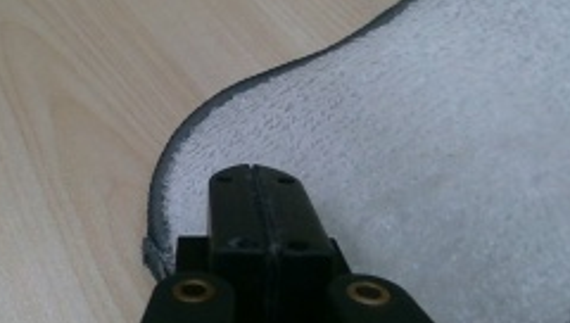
So how far away from us is the spot at (46, 286) in this picture? Reply in plain English. The estimated depth of the spot at (46, 286) from the camera is 12.7 cm.
So how far away from us is the spot at (552, 81) in this picture? Reply in plain English. The estimated depth of the spot at (552, 81) from the camera is 13.1 cm.
So how far away from us is the cloth at (466, 122) in this picture? Reply in plain English. The estimated depth of the cloth at (466, 122) from the camera is 12.4 cm.
So how far away from us is the spot at (60, 89) in this picture? Reply in plain English. The estimated depth of the spot at (60, 89) from the camera is 15.6 cm.
So how far away from us is the spot at (267, 136) in this picture? Reply in plain English. The estimated depth of the spot at (267, 136) from the camera is 13.0 cm.
